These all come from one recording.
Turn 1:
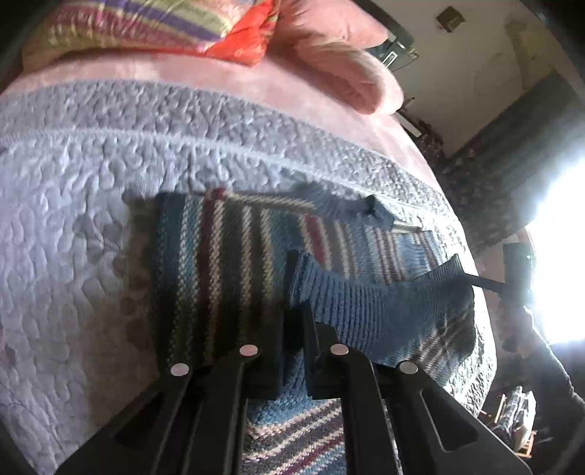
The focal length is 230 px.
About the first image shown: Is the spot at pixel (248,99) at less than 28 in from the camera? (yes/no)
Yes.
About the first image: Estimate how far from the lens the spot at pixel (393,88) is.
Approximately 22.1 in.
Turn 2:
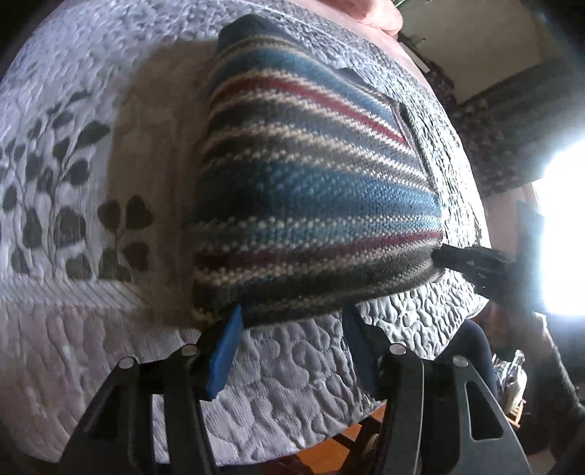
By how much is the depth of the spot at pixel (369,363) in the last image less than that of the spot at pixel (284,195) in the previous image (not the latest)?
7.6 in.
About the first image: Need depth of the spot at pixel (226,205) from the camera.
Approximately 8.1 in.
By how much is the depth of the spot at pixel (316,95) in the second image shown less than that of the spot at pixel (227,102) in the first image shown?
7.6 in.
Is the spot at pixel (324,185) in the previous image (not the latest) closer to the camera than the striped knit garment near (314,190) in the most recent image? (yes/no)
No.
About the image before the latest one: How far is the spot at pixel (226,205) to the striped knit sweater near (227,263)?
Approximately 2.3 in.
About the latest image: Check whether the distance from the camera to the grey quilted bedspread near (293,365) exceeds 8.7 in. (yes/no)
No.
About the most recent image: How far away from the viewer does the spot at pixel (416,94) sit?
Approximately 15.1 in.
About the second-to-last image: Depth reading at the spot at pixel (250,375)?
Approximately 2.8 in.
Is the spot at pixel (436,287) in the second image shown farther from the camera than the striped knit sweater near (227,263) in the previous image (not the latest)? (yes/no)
Yes.
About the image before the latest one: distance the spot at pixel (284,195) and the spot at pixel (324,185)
Approximately 3.7 in.
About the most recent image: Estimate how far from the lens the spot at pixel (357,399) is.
Approximately 6.1 in.
